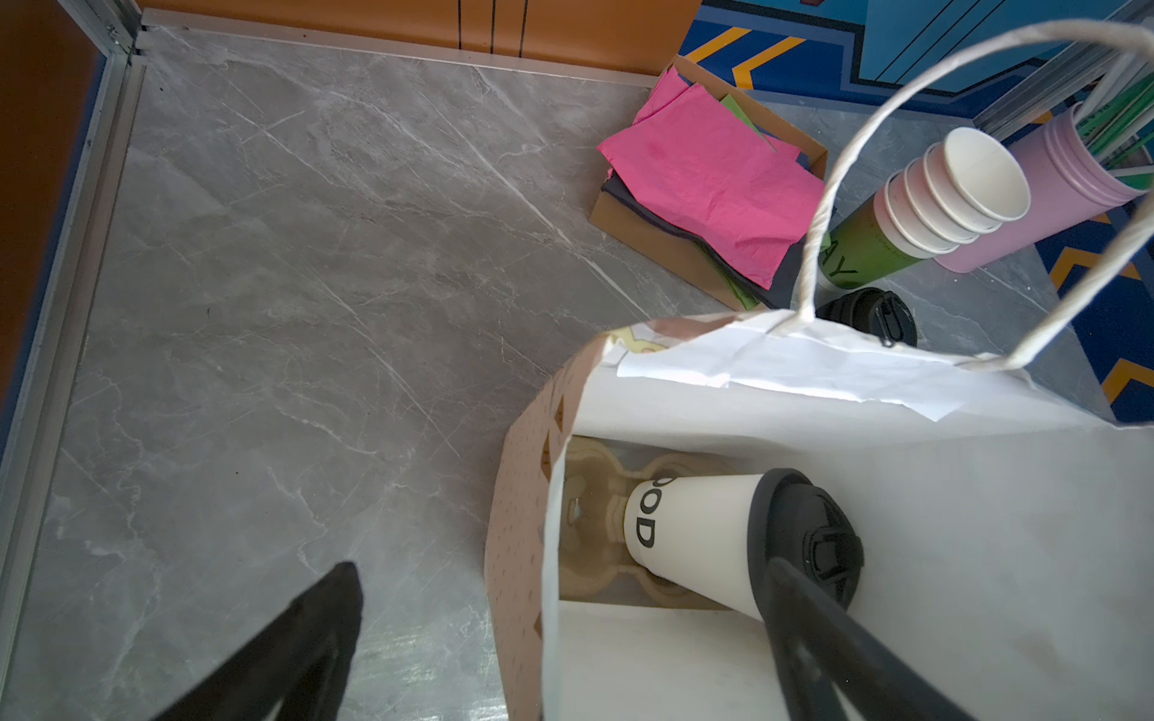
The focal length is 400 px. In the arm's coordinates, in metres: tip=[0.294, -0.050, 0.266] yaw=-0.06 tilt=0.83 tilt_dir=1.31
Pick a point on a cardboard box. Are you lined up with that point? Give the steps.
Cardboard box: pixel (671, 251)
Where the gripper would land, going straight down: (551, 580)
Error right in the image ≈ 0.165 m
Error up in the image ≈ 0.244 m
Image right, in the arm's axes = (cos(yaw), sin(yaw)) = (cos(-0.06), sin(-0.06)) = (0.998, -0.060)
Image up, in the arm's axes = (-sin(yaw), cos(yaw)) = (0.060, 0.998)
Move = error right × image right + error up × image up = 0.165 × (0.998, -0.060) + 0.244 × (0.060, 0.998) = (0.179, 0.234) m
Goal = tip + move = (0.294, -0.050) + (0.179, 0.234) = (0.473, 0.184) m
Length of the move = √(0.179² + 0.234²) = 0.295 m
Lined up (within 0.02 m)? 0.295 ≥ 0.02, so no
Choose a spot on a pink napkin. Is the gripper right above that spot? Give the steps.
Pink napkin: pixel (699, 169)
Where the gripper would land, going straight down: (551, 580)
Error right in the image ≈ 0.198 m
Error up in the image ≈ 0.331 m
Image right, in the arm's axes = (cos(yaw), sin(yaw)) = (cos(-0.06), sin(-0.06)) = (0.998, -0.060)
Image up, in the arm's axes = (-sin(yaw), cos(yaw)) = (0.060, 0.998)
Move = error right × image right + error up × image up = 0.198 × (0.998, -0.060) + 0.331 × (0.060, 0.998) = (0.217, 0.318) m
Goal = tip + move = (0.294, -0.050) + (0.217, 0.318) = (0.511, 0.268) m
Length of the move = √(0.217² + 0.318²) = 0.385 m
Lined up (within 0.02 m)? 0.385 ≥ 0.02, so no
